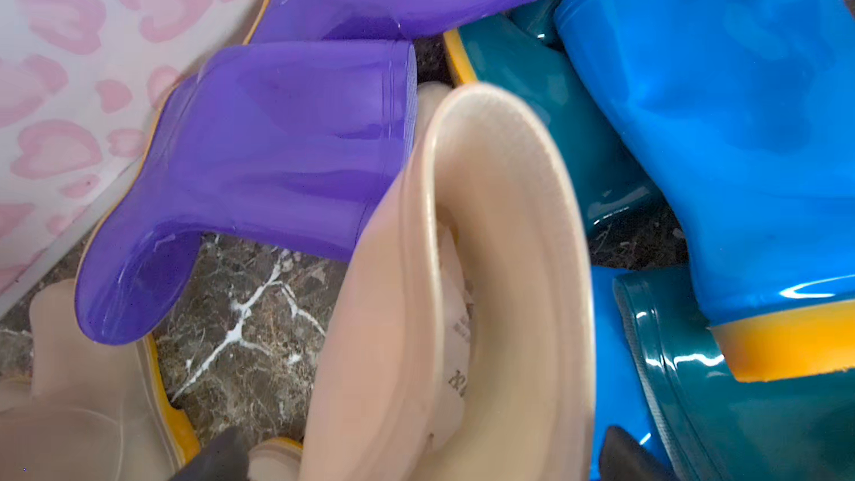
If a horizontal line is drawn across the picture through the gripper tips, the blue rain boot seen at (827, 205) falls above it.
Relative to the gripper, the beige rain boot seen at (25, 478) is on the left.
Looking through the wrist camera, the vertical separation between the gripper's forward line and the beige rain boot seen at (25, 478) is 16.0 cm down.
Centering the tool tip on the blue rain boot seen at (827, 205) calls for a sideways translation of 20.0 cm right.
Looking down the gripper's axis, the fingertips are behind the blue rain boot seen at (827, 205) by 11.0 cm.
